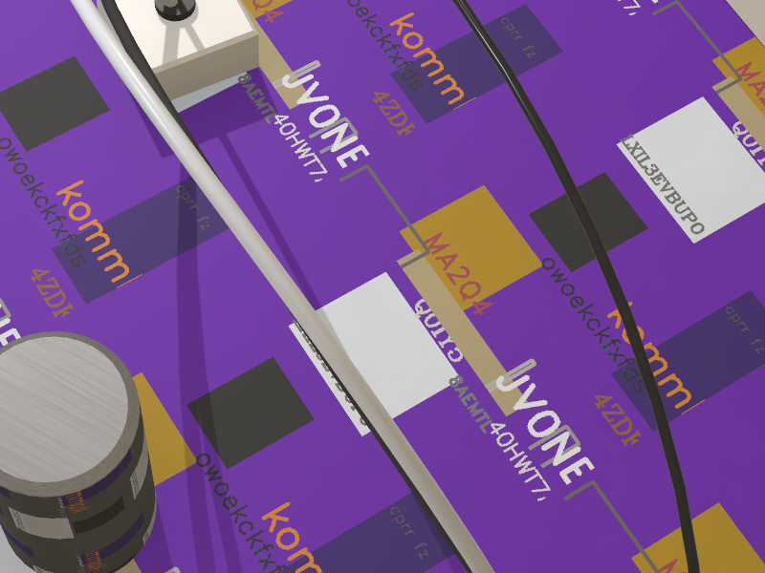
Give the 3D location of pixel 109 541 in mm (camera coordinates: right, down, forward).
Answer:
(-110, 103, 717)

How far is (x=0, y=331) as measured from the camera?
0.80 m

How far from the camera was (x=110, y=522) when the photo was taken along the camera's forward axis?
2.292ft

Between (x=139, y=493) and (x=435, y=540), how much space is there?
0.14 metres

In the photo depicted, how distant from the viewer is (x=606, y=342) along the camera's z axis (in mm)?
818

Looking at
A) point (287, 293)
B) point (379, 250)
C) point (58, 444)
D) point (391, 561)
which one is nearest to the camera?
point (287, 293)

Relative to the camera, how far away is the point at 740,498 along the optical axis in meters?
0.79

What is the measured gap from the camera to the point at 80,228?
827 mm

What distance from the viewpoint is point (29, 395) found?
0.66 m

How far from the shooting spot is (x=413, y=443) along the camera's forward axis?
79.1 cm

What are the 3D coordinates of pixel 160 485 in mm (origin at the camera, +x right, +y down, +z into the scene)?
(-97, 87, 776)

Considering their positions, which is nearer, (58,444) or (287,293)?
(287,293)

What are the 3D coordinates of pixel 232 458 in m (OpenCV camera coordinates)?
(-0.066, 0.076, 0.783)

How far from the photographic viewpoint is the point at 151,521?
0.76 metres

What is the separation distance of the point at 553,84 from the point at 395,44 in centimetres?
8.1

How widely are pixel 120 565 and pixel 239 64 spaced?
0.830 ft

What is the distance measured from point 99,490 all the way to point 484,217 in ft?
0.86

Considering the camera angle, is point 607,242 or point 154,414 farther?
point 607,242

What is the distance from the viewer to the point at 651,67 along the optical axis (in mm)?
884

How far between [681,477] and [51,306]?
14.54 inches

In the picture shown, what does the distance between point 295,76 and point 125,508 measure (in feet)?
0.86

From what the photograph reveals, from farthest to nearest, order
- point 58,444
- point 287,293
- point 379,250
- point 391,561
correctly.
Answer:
point 379,250, point 391,561, point 58,444, point 287,293
